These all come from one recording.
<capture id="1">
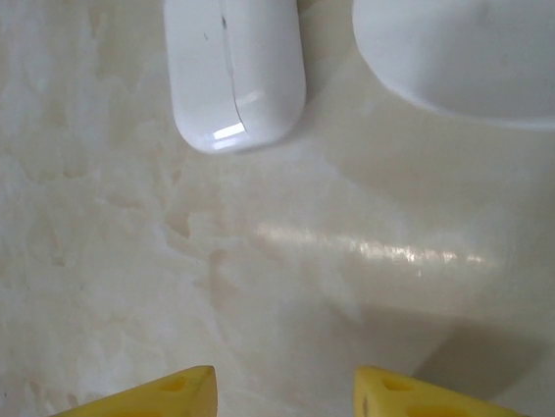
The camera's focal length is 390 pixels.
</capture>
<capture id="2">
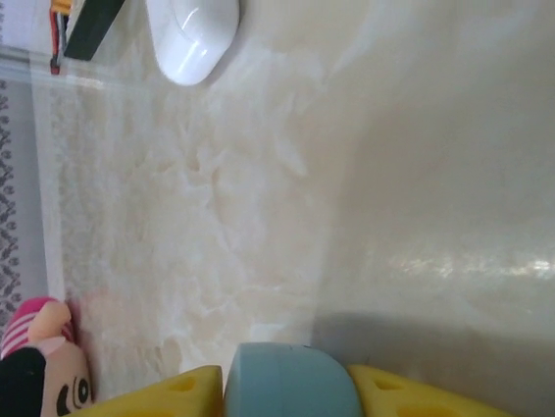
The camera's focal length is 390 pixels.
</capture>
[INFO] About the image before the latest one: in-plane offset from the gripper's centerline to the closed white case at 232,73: left 0.01 m; up 0.07 m
